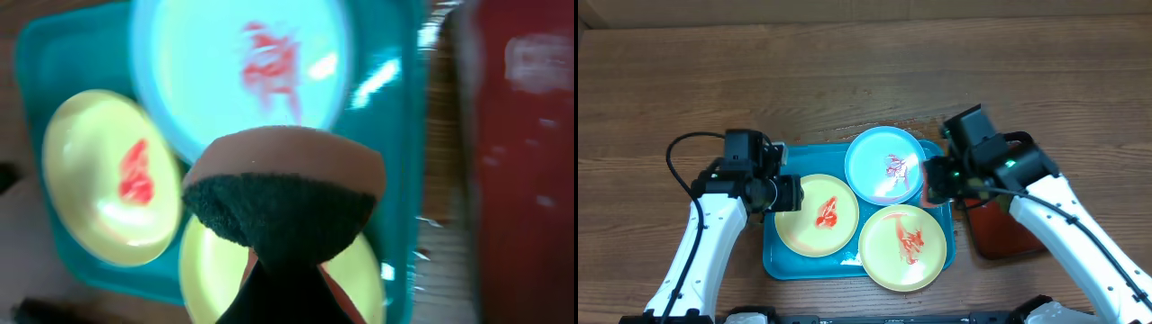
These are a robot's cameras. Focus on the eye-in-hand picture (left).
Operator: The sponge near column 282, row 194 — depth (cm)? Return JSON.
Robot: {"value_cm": 6.5}
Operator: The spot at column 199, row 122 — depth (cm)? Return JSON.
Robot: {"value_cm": 26.2}
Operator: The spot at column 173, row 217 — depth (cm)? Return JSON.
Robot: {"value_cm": 29.3}
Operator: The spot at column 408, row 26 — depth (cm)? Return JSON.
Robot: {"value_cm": 20.2}
